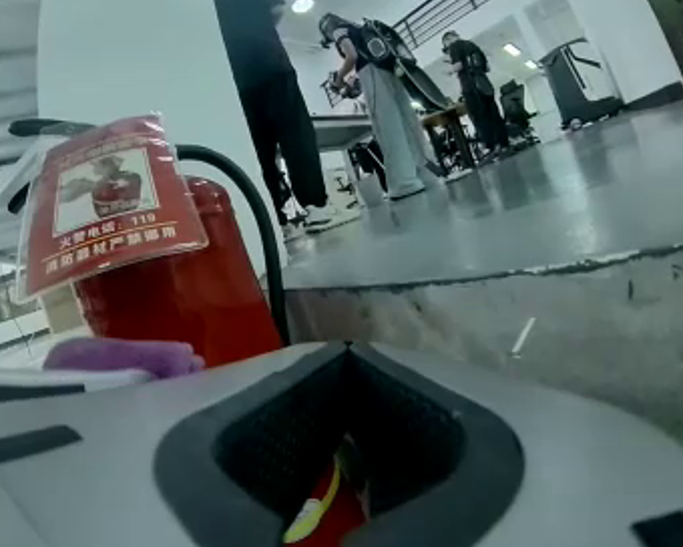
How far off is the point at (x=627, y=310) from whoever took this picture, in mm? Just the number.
94

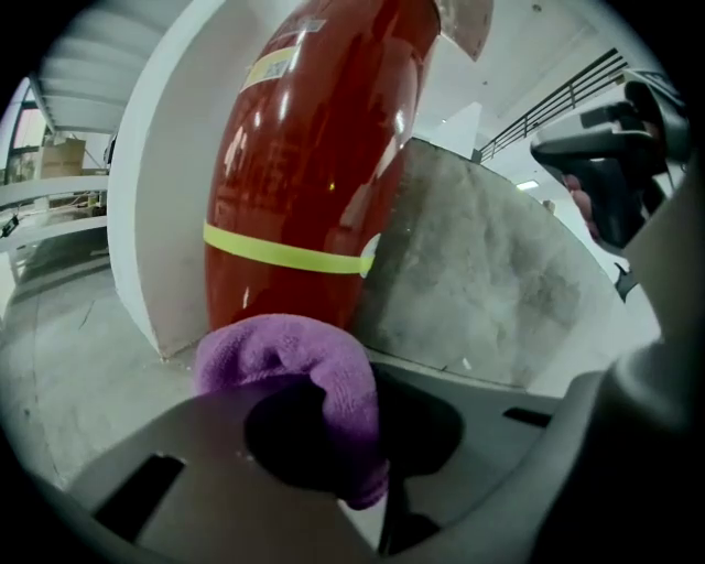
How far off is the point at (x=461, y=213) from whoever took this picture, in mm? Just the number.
173

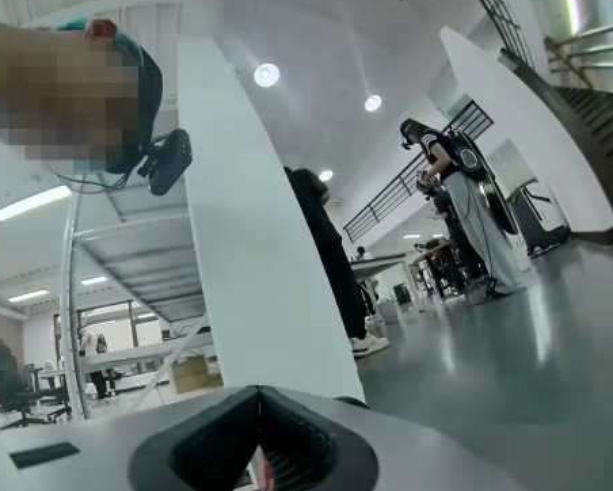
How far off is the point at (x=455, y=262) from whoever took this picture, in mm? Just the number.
2970

